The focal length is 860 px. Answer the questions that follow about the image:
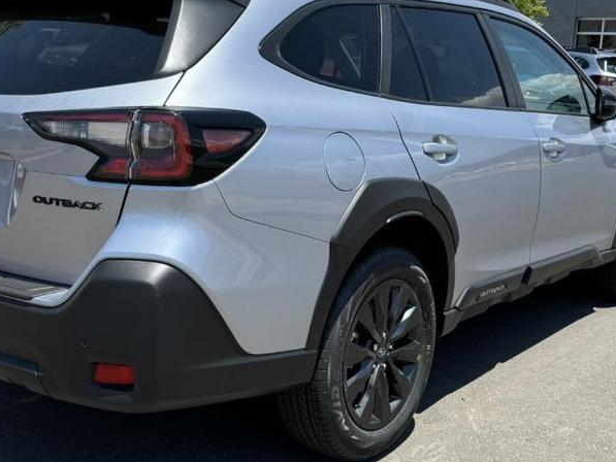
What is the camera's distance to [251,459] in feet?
10.8

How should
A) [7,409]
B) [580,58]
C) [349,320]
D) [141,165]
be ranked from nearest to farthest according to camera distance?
[141,165], [349,320], [7,409], [580,58]

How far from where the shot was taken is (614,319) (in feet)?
17.8

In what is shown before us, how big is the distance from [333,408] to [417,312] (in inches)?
23.7

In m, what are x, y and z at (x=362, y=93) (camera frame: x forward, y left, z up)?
(3.17, -0.20, 0.51)

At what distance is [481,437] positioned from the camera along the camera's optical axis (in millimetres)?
3608

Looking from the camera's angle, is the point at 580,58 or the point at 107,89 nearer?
the point at 107,89

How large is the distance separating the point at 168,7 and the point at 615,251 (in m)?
3.53

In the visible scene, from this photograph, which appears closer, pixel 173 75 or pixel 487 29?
pixel 173 75

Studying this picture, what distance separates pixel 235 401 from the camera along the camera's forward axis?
151 inches

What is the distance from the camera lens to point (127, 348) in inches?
96.6

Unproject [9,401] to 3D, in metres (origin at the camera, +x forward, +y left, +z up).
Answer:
(3.68, 1.29, -0.74)

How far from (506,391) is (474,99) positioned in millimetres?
1391

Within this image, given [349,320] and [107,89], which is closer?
[107,89]

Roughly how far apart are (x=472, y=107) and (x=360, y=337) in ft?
4.02

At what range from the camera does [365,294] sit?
309 cm

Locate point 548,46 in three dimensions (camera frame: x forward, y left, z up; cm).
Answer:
(472, -131, 101)

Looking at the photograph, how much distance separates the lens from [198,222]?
8.19 feet

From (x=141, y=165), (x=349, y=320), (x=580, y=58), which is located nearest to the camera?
(x=141, y=165)

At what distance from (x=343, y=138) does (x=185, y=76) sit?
0.65 metres

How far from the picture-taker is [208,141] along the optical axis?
253 cm

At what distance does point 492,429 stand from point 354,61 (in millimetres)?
1663

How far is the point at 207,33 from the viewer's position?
2689 millimetres
